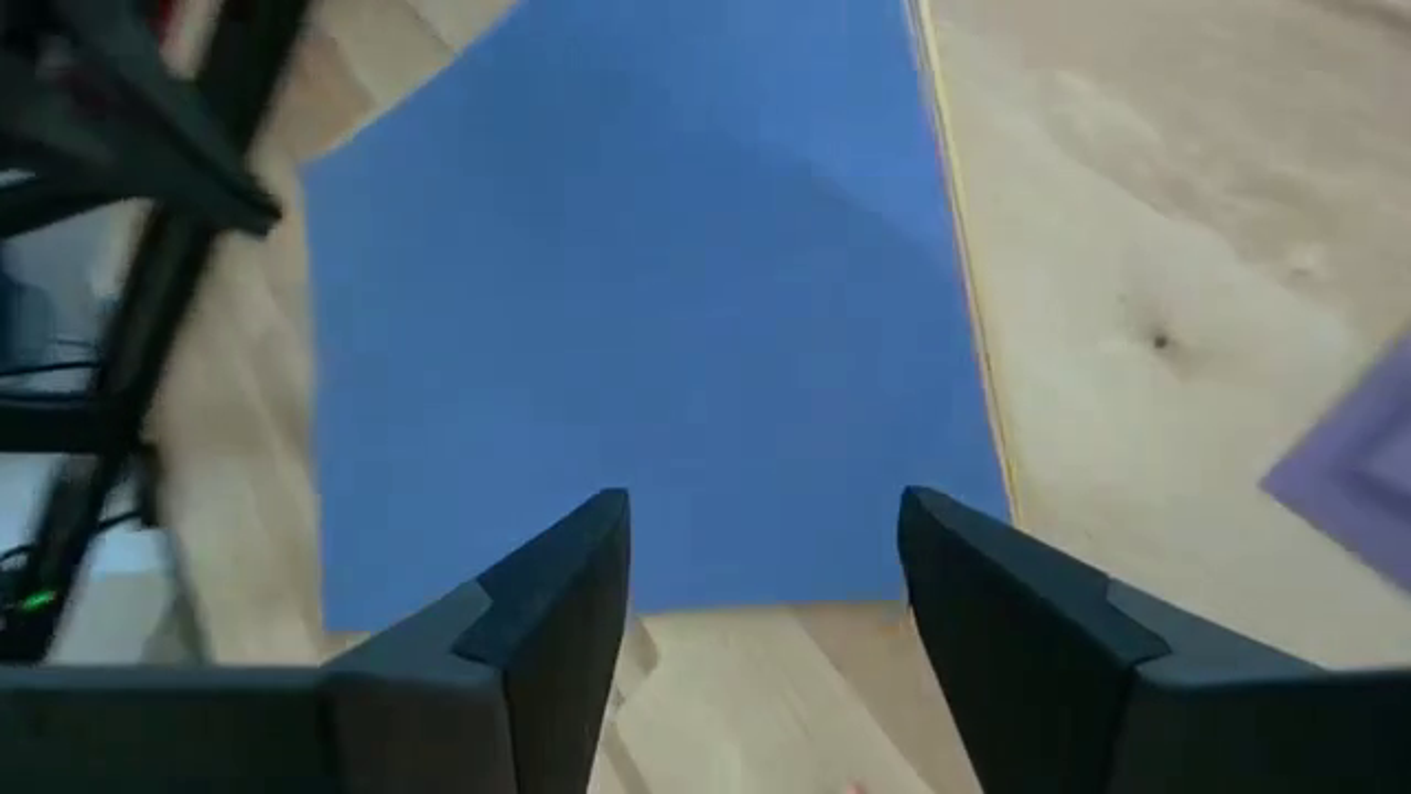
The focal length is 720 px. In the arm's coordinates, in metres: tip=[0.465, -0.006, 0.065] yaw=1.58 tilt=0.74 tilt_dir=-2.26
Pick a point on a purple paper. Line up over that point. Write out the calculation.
Purple paper: pixel (1339, 481)
Going straight down, the gripper lands at: (939, 501)
Gap right in the picture ≈ 0.074 m
Gap up in the picture ≈ 0.005 m
Picture right, in the arm's axes = (cos(yaw), sin(yaw)) = (cos(1.58), sin(1.58)) = (-0.009, 1.000)
Picture up, in the arm's axes = (-sin(yaw), cos(yaw)) = (-1.000, -0.009)
Move = gap right × picture right + gap up × picture up = 0.074 × (-0.009, 1.000) + 0.005 × (-1.000, -0.009) = (-0.006, 0.074) m
Target = tip + move = (0.465, -0.006) + (-0.006, 0.074) = (0.459, 0.068) m
Length of the move = √((-0.006)² + 0.074²) = 0.074 m
Already lined up (within 0.02 m)? 0.074 ≥ 0.02, so no
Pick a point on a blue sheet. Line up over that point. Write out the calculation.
Blue sheet: pixel (640, 290)
Going straight down, the gripper lands at: (939, 501)
Gap right in the picture ≈ -0.096 m
Gap up in the picture ≈ 0.065 m
Picture right, in the arm's axes = (cos(yaw), sin(yaw)) = (cos(1.58), sin(1.58)) = (-0.009, 1.000)
Picture up, in the arm's axes = (-sin(yaw), cos(yaw)) = (-1.000, -0.009)
Move = gap right × picture right + gap up × picture up = -0.096 × (-0.009, 1.000) + 0.065 × (-1.000, -0.009) = (-0.064, -0.097) m
Target = tip + move = (0.465, -0.006) + (-0.064, -0.097) = (0.401, -0.103) m
Length of the move = √((-0.064)² + (-0.097)²) = 0.116 m
Already lined up (within 0.02 m)? 0.116 ≥ 0.02, so no
